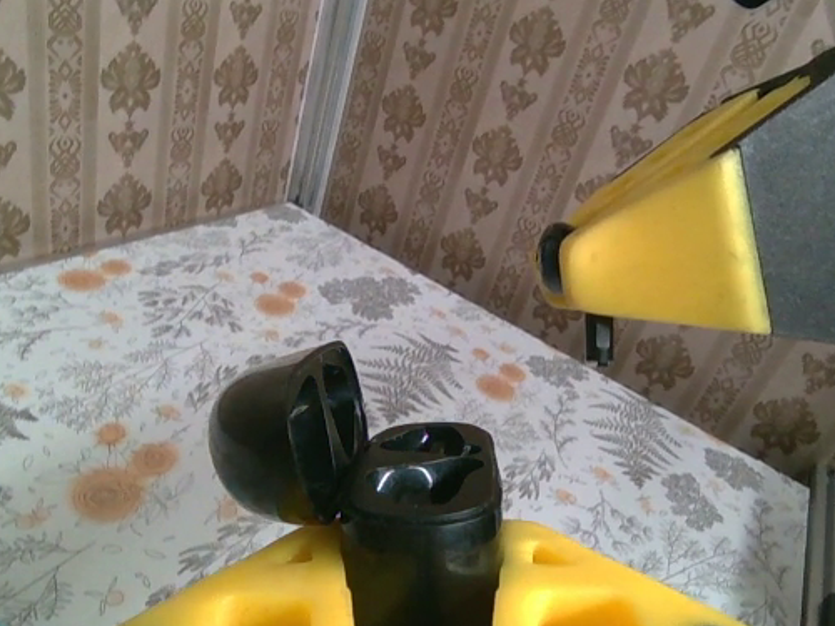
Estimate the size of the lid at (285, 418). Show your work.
Physical span ≈ 2.1 cm
Endpoints: (269, 362), (315, 523)
Span in the image = √((315 - 269)² + (523 - 362)²) = 167 px
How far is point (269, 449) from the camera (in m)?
0.074
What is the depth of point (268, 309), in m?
0.657
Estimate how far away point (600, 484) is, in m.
0.565
